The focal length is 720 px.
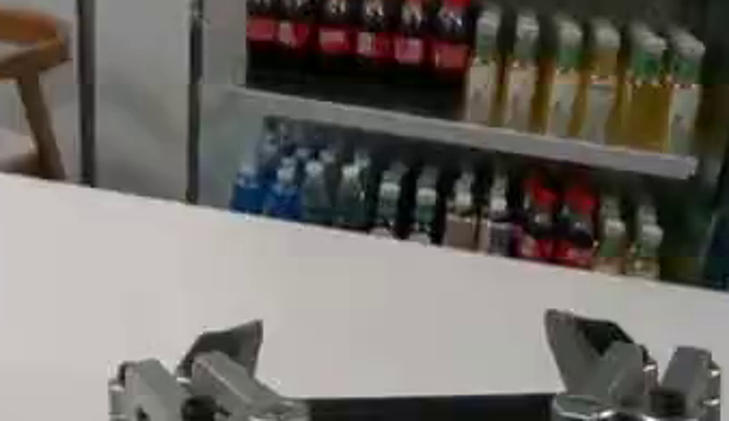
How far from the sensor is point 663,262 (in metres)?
1.359

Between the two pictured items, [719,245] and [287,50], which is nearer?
[719,245]

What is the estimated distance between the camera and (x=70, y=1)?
2030 mm

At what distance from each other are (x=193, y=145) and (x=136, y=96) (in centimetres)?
84.8

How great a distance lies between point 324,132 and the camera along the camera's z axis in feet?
5.219

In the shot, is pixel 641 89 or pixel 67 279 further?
pixel 641 89

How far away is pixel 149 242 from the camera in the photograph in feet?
1.939

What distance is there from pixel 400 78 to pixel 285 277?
0.862 m

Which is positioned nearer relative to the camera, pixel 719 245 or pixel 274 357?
pixel 274 357

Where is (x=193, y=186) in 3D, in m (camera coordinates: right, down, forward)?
(-0.325, -0.046, 1.371)

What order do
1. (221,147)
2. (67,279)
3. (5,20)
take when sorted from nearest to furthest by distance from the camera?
(67,279)
(221,147)
(5,20)

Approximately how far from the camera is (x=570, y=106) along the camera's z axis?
4.212ft

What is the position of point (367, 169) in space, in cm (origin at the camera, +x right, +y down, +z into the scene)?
(0.7, -8.4, 146.0)

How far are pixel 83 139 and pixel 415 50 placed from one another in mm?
1242

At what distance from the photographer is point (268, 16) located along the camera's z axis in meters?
1.350

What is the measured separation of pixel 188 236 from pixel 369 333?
0.203 metres

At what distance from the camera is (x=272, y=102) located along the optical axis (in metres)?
1.370

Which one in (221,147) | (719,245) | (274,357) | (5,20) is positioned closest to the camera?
(274,357)

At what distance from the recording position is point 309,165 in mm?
1423

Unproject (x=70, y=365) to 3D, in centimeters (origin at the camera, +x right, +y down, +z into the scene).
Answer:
(-17.4, 9.1, 43.0)

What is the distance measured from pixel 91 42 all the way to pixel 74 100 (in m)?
0.186

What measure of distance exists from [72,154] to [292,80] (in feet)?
3.488

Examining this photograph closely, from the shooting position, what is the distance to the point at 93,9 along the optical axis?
2.027 metres
